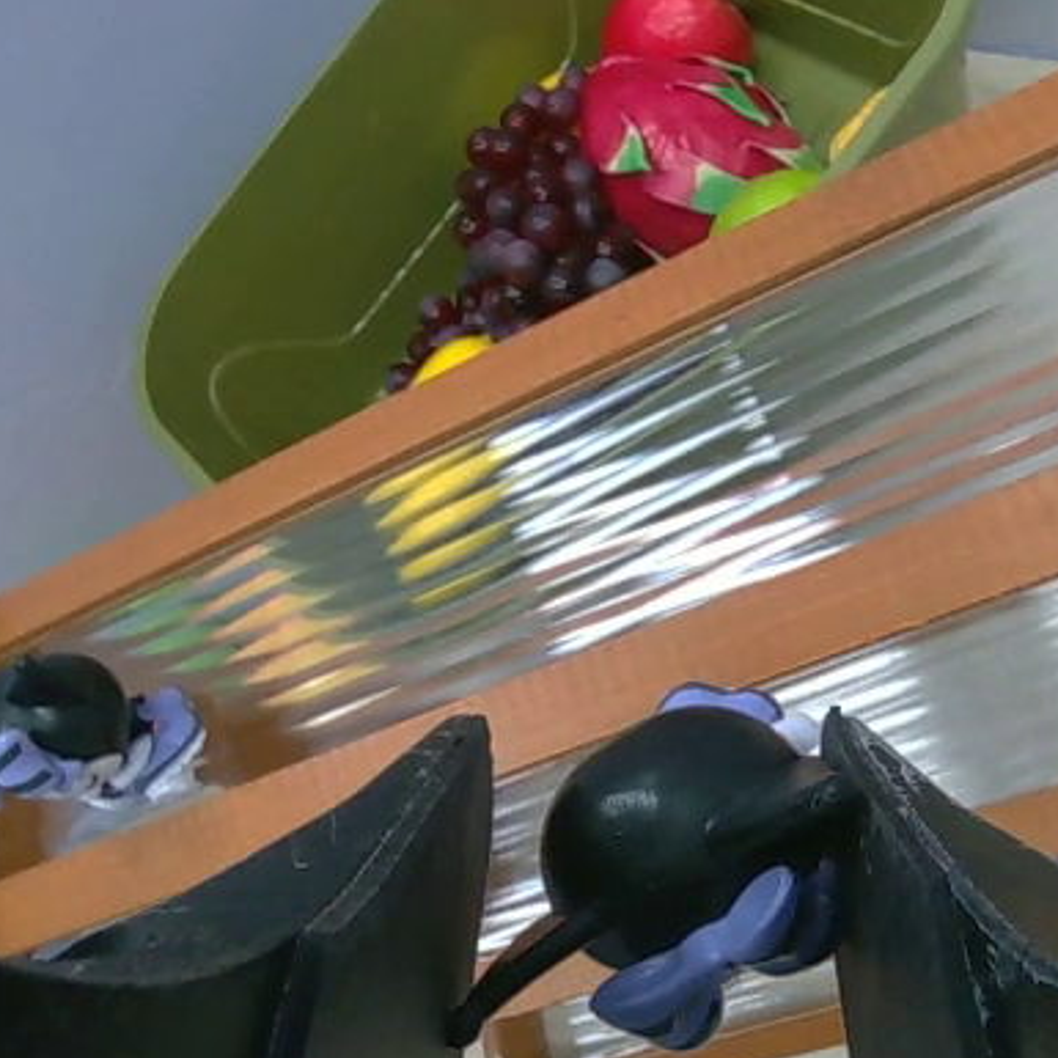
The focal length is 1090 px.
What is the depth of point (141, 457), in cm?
61.9
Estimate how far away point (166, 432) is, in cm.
49.0
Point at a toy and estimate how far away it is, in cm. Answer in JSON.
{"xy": [48, 726], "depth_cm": 23.2}
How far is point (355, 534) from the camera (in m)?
0.271
